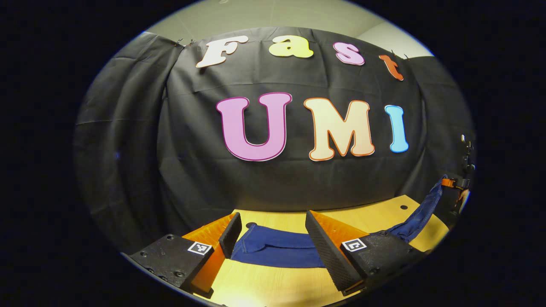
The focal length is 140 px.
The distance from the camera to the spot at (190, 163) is 59.2 centimeters.
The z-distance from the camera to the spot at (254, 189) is 59.3 centimeters.
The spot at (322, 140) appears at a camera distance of 51.5 centimeters.
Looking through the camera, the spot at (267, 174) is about 56.6 centimeters away.
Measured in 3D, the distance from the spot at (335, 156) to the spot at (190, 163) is 68.0 centimeters.
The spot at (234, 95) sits 51.5 centimeters from the camera.
